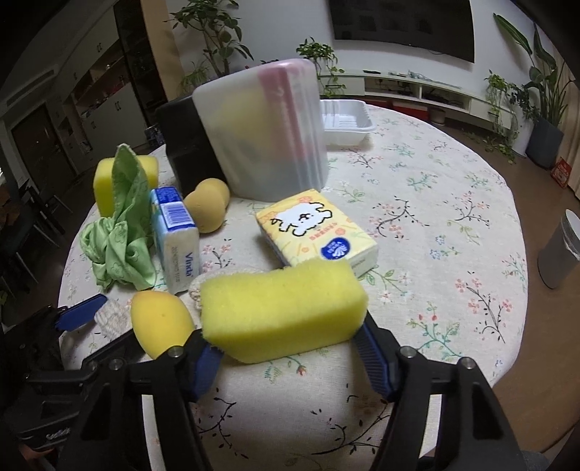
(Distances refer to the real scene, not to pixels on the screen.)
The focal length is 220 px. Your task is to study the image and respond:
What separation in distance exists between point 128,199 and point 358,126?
1.080 ft

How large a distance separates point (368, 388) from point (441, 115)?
2233 mm

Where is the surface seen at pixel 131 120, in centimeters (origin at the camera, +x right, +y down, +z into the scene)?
(-202.3, -166.6, 190.4)

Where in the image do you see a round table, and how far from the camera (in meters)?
[435,202], 0.175 meters

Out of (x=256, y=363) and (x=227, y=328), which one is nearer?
(x=227, y=328)

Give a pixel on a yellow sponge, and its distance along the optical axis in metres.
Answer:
(283, 309), 0.079 metres

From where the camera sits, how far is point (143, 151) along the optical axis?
6.851ft

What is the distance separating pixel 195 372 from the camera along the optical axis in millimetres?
68

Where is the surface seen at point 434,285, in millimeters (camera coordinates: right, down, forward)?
(96, 23, 125)

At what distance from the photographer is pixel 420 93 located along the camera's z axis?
124.2 centimetres

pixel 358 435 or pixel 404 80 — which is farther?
pixel 404 80

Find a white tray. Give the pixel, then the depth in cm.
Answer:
(344,121), 33.5 cm

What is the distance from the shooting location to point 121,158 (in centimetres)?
11.0

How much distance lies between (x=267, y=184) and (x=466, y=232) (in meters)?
0.18

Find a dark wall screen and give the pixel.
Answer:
[402,25]

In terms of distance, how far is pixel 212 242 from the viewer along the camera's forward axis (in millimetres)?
181

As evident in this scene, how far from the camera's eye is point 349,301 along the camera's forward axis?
0.08 meters

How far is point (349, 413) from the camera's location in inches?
3.45

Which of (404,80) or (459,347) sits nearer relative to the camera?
(459,347)

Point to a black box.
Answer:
[185, 152]

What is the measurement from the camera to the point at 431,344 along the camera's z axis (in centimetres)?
10.2

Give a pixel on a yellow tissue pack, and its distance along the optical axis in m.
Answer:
[315, 228], 0.138 m

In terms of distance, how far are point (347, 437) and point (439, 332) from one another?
0.08 meters
